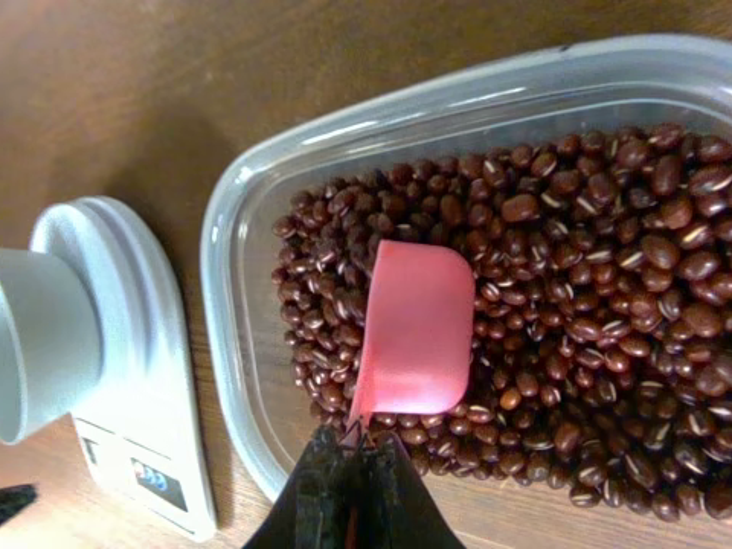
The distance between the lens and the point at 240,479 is thirty centimetres.
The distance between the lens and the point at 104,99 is thirty-three centimetres.
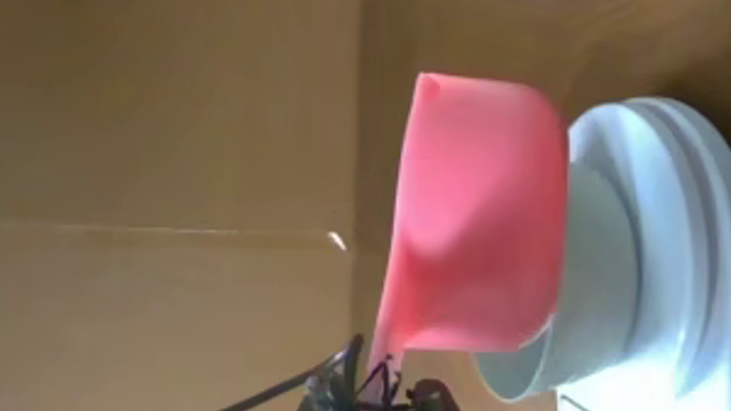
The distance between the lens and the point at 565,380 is thirty-five centimetres.
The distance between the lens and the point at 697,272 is thirty-one centimetres.
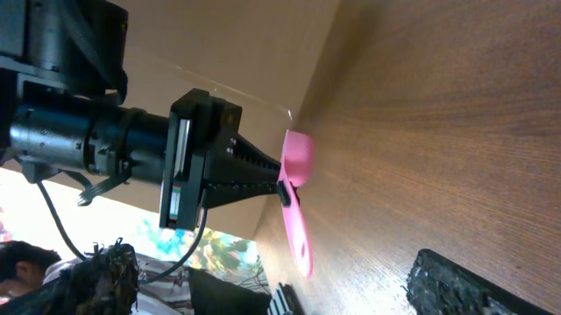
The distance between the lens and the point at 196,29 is seventy-six centimetres.
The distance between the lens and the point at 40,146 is nineteen centimetres.
